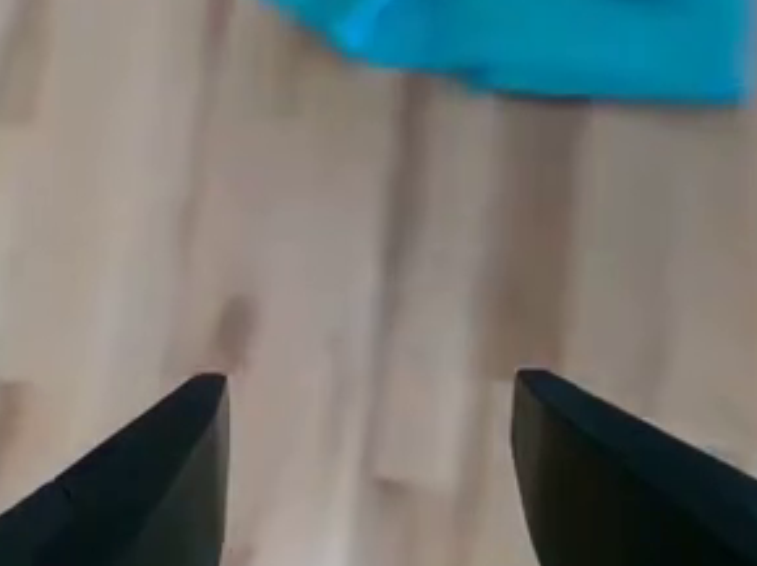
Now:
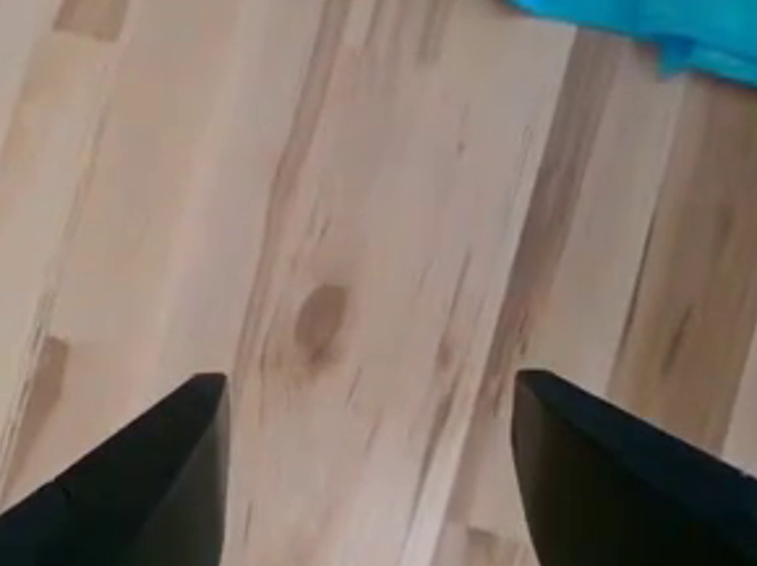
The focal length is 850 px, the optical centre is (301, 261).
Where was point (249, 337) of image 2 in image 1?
[177, 354]
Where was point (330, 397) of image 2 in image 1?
[249, 393]
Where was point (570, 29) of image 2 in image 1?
[396, 74]
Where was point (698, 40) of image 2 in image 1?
[493, 67]
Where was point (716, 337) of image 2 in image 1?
[546, 292]
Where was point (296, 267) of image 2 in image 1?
[206, 290]
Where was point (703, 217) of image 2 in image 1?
[520, 201]
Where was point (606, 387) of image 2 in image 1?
[470, 346]
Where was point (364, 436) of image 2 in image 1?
[282, 421]
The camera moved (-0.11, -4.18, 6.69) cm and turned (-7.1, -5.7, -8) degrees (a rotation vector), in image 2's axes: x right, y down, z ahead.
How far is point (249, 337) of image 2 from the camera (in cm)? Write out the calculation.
Match in image 1: (177, 354)
Lens distortion: small
With the camera's turn undone = (177, 354) rotated by (7.1, 5.7, 8) degrees = (258, 236)
Parallax in y = 236 − 337 = -101 px
Pixels from centre = 236 − 261 = -25 px
Depth = (focal length × move down − pixels from centre × move ahead) / parallax = (850 × (-4.18) − (-25) × 6.69) / (-101) = (-3553 − (-167.25)) / (-101) = -3385.75 / (-101) = 33.5 cm
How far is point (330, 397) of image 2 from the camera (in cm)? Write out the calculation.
Match in image 1: (249, 393)
Lens distortion: small
With the camera's turn undone = (249, 393) rotated by (7.1, 5.7, 8) degrees = (323, 284)
Parallax in y = 284 − 397 = -113 px
Pixels from centre = 284 − 261 = 23 px
Depth = (focal length × move down − pixels from centre × move ahead) / parallax = (850 × (-4.18) − 23 × 6.69) / (-113) = (-3553 − 153.87) / (-113) = -3706.87 / (-113) = 32.8 cm
